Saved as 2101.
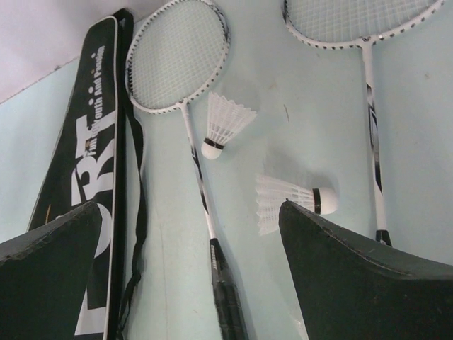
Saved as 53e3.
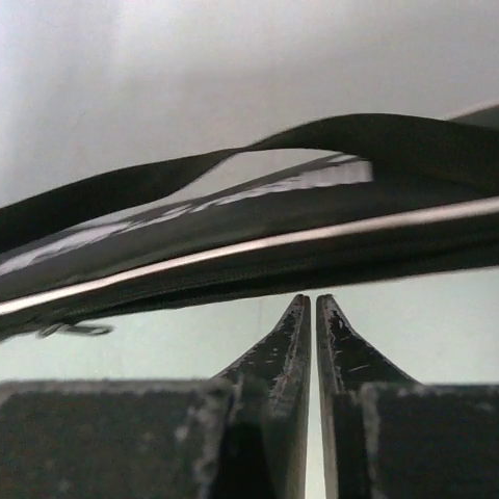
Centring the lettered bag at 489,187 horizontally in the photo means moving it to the left.
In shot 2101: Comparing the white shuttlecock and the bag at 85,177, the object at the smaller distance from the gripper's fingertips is the white shuttlecock.
